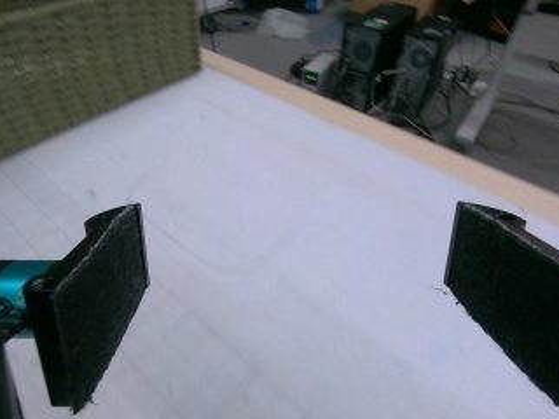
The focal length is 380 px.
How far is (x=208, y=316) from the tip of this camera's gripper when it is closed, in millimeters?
159

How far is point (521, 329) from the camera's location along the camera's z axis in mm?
79

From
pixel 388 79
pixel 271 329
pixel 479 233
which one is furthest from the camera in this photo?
pixel 388 79

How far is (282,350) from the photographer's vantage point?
0.777 ft

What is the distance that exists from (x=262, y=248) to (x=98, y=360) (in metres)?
0.225

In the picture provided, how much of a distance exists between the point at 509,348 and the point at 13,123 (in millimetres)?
413

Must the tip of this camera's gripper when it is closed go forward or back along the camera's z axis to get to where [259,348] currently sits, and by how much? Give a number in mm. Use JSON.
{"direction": "forward", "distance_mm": 124}

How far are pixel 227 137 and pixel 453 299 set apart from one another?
0.259 meters

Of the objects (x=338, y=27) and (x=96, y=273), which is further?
(x=338, y=27)

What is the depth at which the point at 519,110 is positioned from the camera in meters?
1.816

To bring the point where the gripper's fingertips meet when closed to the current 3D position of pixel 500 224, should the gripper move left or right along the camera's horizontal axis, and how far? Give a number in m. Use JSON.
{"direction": "right", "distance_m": 0.046}

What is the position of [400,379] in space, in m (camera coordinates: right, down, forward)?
(0.072, 0.101, 0.229)

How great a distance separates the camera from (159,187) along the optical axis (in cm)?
33.7

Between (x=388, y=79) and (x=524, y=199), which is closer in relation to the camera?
(x=524, y=199)

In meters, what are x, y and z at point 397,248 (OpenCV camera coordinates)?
(0.091, 0.031, 0.302)

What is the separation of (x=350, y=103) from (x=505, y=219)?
173.0 centimetres

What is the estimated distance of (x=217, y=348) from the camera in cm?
23.4

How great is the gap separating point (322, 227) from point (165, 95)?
27.5 cm

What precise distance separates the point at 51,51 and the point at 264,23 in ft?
7.816

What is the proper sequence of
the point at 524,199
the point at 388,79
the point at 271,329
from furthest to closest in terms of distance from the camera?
the point at 388,79, the point at 524,199, the point at 271,329

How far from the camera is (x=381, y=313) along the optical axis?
0.261 metres

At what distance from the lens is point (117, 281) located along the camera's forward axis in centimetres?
8.1

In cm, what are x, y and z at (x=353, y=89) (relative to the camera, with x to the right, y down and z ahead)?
(32.2, -52.5, 168.5)

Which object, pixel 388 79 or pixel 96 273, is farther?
pixel 388 79

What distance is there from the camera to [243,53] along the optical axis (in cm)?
220.3

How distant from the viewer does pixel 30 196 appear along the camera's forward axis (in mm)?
319

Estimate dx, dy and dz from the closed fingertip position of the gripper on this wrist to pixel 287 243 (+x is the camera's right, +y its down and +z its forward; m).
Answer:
(0.004, 0.020, 0.187)
